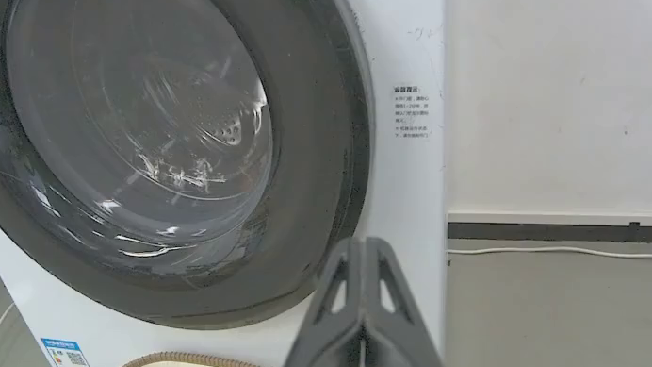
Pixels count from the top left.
Q: Between pixel [335, 93] and pixel [24, 350], how much farther out is the latter? A rough figure will do.
A: 52 centimetres
Q: Does pixel [186, 311] appear closer to the camera than pixel [559, 129] in this picture? Write 1 for yes and 0 for no.
A: 1
Q: What depth does the camera see pixel [219, 119] at? A rough figure will do.
A: 51 centimetres
Q: Looking at this photo, would you say pixel [242, 25] is nearer to the camera than pixel [513, 173]? Write 1 for yes and 0 for no.
A: 1
Q: What's the as-the-crow-flies distance from pixel [219, 119] to pixel [24, 350]? A rough figure will do.
A: 73 centimetres
